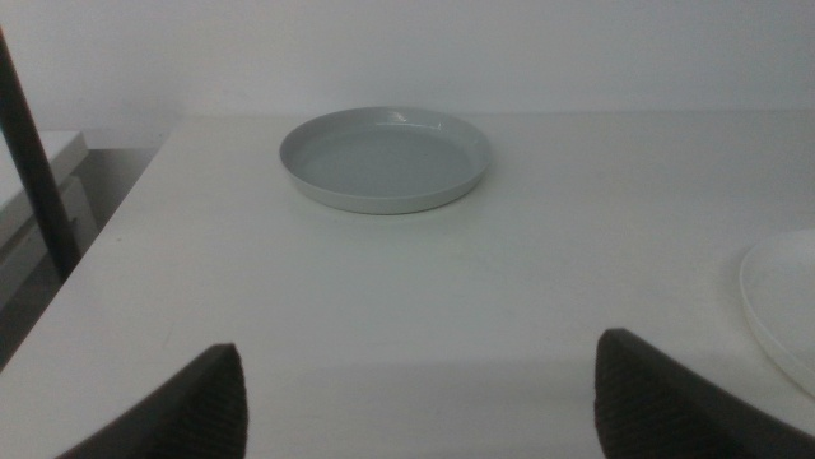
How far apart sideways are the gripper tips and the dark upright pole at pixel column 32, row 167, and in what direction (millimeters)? 244 millimeters left
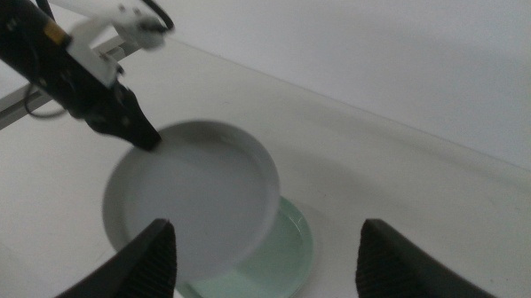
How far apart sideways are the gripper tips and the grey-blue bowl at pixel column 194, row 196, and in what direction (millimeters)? 65 millimeters left
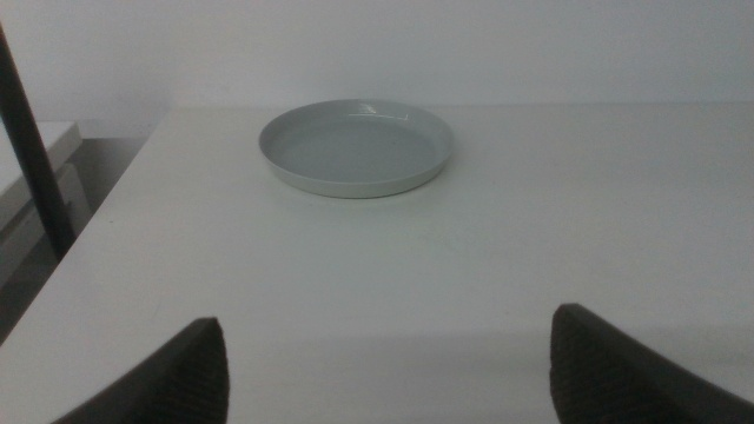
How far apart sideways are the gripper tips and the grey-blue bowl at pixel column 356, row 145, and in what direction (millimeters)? 23 millimeters left
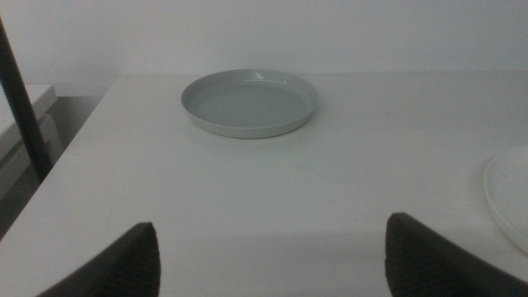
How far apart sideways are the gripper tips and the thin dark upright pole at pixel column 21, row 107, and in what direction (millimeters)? 244 millimeters left
